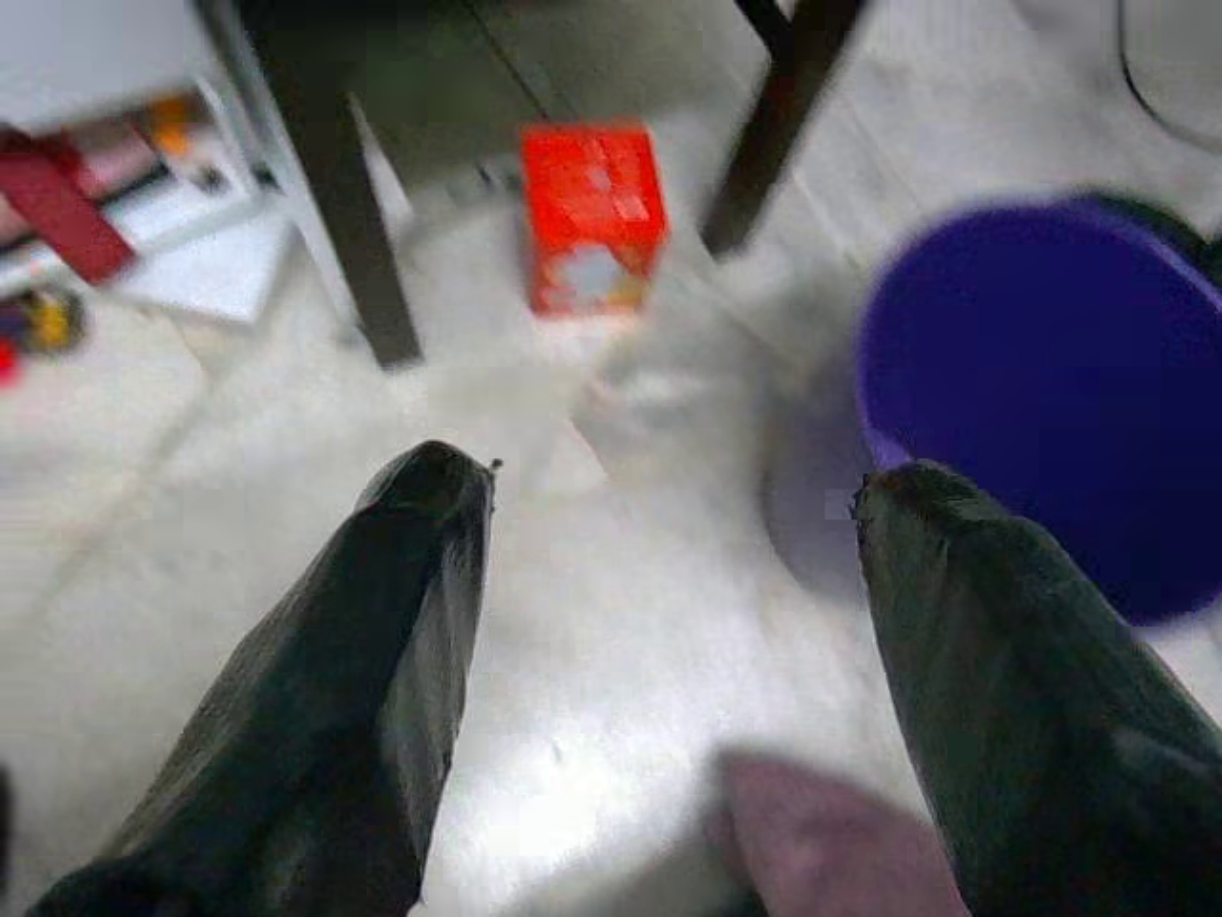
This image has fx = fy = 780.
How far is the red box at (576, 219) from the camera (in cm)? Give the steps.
True span ≈ 11.3 cm
Edge pixels: (529, 222), (664, 215)
Apparent span = √((664 − 529)² + (222 − 215)²) = 135 px
Depth = focal length × true span / apparent span = 780 × 11.3 / 135 = 65.3 cm
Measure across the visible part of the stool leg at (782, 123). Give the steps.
True span ≈ 4.0 cm
Edge pixels: (755, 110), (799, 132)
Apparent span = √((799 − 755)² + (132 − 110)²) = 49 px
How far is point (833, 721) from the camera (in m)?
0.674
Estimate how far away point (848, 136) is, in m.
0.842
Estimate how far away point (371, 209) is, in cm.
49.3
